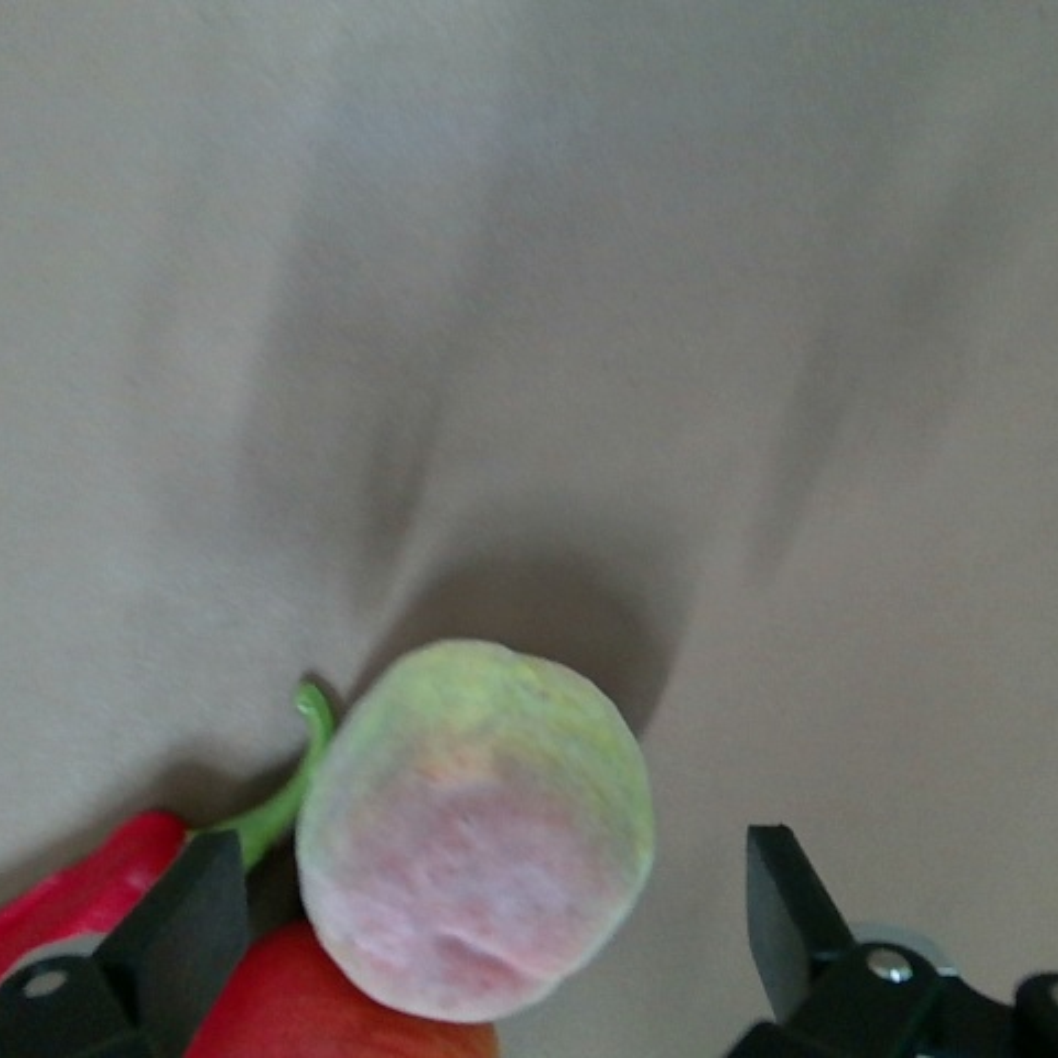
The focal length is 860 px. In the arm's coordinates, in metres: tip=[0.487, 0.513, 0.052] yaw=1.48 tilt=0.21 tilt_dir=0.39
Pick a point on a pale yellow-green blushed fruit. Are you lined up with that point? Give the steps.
Pale yellow-green blushed fruit: at (477, 827)
Where the gripper would land: (496, 842)
Error right in the picture ≈ -0.004 m
Error up in the picture ≈ 0.010 m
Picture right, in the arm's axes = (cos(yaw), sin(yaw)) = (cos(1.48), sin(1.48)) = (0.091, 0.996)
Picture up, in the arm's axes = (-sin(yaw), cos(yaw)) = (-0.996, 0.091)
Move = error right · picture right + error up · picture up = -0.004 · (0.091, 0.996) + 0.010 · (-0.996, 0.091) = (-0.010, -0.003) m
Goal = tip + move = (0.487, 0.513) + (-0.010, -0.003) = (0.477, 0.510) m
Distance to move = √((-0.010)² + (-0.003)²) = 0.010 m
Lined up (within 0.02 m)? 0.010 < 0.02, so yes
